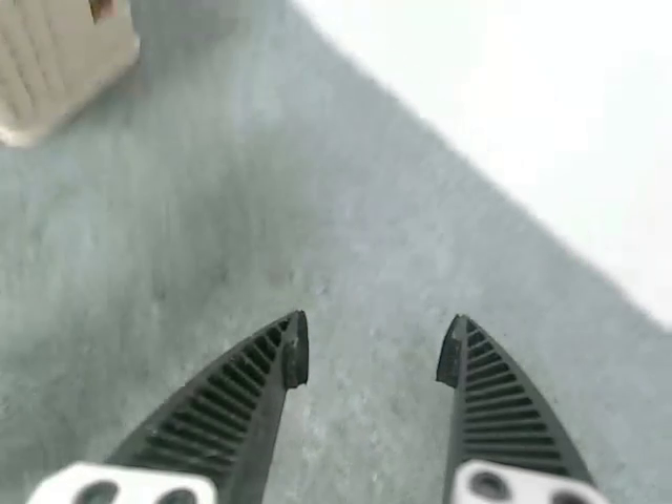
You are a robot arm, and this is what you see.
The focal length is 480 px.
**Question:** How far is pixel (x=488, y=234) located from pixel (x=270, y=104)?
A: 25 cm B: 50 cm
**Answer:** A

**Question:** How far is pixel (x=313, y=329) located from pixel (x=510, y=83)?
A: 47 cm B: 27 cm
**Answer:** B

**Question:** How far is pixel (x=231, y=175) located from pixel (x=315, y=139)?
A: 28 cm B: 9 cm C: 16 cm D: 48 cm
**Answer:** B

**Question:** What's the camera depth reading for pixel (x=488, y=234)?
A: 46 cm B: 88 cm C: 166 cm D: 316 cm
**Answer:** A

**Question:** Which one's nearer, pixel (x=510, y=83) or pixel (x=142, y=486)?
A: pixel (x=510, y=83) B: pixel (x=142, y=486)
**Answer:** B

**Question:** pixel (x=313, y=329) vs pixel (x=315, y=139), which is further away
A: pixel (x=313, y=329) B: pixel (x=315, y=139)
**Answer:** B

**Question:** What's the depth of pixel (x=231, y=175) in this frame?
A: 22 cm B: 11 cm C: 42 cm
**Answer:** C

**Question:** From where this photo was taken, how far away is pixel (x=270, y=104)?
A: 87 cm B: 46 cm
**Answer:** B

